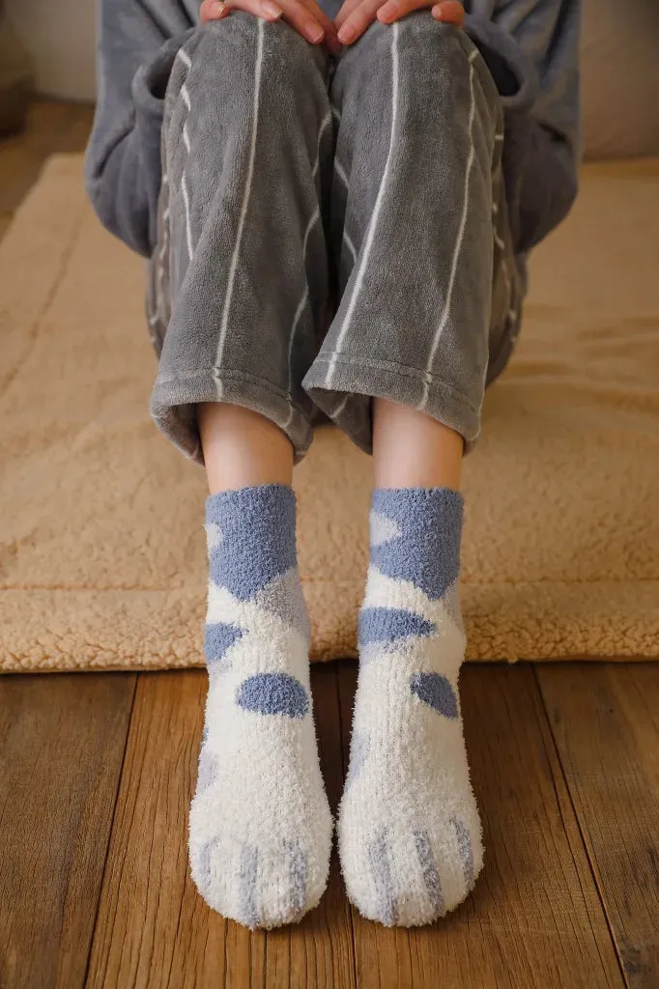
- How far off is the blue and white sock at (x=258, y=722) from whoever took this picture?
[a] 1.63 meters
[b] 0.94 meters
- b
